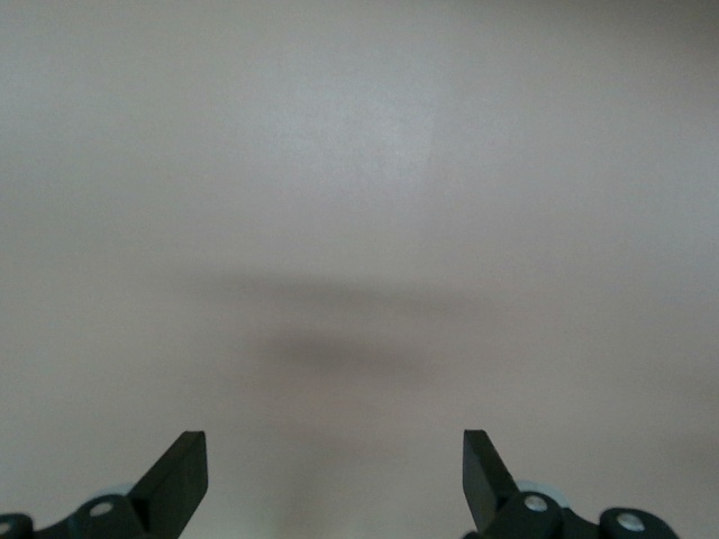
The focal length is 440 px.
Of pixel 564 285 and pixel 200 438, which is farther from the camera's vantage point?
pixel 564 285

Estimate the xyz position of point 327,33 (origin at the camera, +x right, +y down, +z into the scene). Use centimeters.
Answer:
(-4.1, -27.9, 50.0)

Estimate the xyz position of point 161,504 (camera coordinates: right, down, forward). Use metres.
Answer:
(-0.056, 0.064, 0.119)

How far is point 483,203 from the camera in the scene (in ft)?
1.77

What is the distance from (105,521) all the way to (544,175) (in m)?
0.55

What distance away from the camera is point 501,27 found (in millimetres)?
497

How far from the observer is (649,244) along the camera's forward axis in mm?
550

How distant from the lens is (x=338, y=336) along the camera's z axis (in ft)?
1.89

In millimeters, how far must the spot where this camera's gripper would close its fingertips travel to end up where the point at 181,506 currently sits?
56

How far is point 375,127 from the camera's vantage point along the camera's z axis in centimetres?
52.2

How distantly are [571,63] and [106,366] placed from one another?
27.64 inches

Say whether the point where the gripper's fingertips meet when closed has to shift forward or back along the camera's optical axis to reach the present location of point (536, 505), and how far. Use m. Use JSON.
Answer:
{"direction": "back", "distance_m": 0.062}

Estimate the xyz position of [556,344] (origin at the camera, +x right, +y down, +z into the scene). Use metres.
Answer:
(0.258, 0.093, 0.578)

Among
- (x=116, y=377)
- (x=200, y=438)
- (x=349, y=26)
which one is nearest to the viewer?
(x=200, y=438)

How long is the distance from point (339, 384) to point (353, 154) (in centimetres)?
30.2

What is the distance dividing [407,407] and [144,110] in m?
0.50

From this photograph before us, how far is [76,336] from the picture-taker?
0.57 metres

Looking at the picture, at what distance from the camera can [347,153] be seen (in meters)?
0.53

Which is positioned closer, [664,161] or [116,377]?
[664,161]

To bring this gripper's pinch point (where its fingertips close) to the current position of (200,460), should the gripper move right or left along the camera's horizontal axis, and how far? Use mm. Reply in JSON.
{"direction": "left", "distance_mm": 45}

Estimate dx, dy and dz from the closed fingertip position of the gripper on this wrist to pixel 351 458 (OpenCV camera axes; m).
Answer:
(-0.006, 0.196, 0.444)

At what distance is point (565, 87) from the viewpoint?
510 mm

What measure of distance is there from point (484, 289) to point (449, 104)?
0.23m

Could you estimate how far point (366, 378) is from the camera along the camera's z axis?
23.13 inches

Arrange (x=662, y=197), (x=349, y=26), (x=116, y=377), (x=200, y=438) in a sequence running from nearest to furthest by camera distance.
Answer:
(x=200, y=438)
(x=349, y=26)
(x=662, y=197)
(x=116, y=377)

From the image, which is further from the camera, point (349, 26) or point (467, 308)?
point (467, 308)

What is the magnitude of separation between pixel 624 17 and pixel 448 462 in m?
0.60
